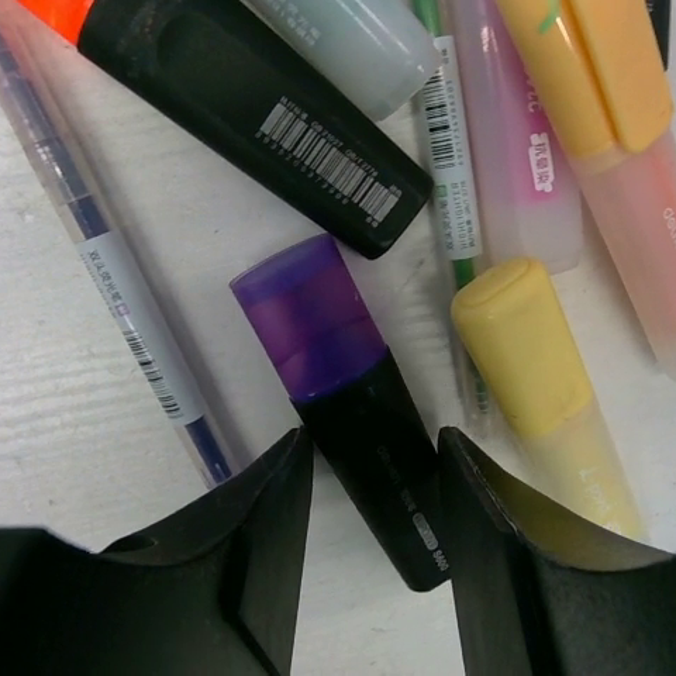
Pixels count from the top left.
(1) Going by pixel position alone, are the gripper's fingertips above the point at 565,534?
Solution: Yes.
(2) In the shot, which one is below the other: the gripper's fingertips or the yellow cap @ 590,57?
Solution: The gripper's fingertips.
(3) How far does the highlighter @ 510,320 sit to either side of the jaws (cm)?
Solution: 3.1 to the right
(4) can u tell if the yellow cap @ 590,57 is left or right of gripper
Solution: right
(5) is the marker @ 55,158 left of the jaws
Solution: Yes.
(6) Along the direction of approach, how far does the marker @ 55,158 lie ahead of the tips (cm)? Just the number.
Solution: 2.3
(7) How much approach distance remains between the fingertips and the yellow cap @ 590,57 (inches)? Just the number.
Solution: 1.1
